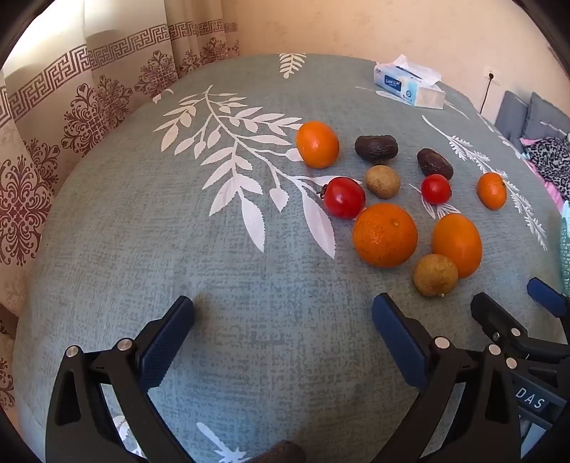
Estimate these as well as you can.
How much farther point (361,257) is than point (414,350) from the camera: 0.058 m.
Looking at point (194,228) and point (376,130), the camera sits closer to point (194,228).
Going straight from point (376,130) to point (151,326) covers 0.275 m.
